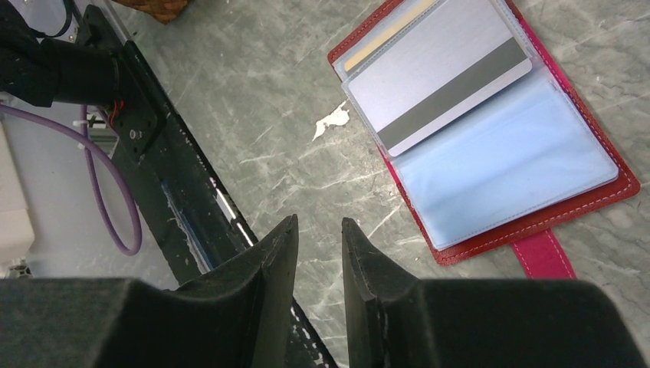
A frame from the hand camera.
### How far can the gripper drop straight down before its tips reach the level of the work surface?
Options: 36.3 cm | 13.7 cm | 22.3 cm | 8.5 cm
8.5 cm

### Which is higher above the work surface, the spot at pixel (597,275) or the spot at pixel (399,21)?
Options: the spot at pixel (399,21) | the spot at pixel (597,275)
the spot at pixel (399,21)

